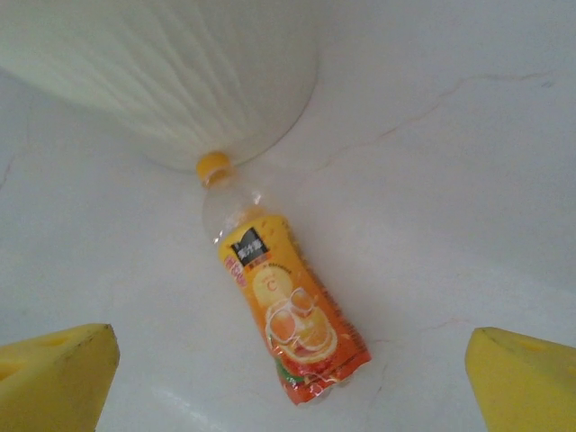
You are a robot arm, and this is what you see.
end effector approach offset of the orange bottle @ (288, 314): 11.2 cm.
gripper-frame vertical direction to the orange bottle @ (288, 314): Down.
